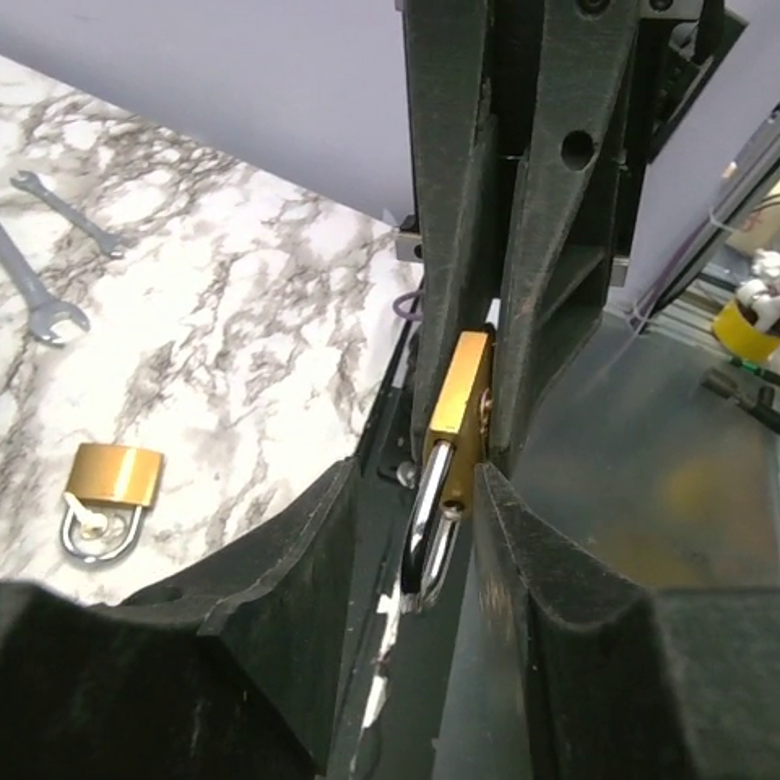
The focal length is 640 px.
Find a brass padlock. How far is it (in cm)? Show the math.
Location: (111, 483)
Edges: (95, 563), (120, 445)
Span in pixels = sqrt((120 - 95)^2 + (563 - 445)^2) = 121 px
Real span: about 9.6 cm
Depth = focal length * real span / span in pixels = 640 * 9.6 / 121 = 50.8 cm
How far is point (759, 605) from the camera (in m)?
0.034
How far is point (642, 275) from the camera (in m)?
0.841
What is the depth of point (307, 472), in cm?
59.8
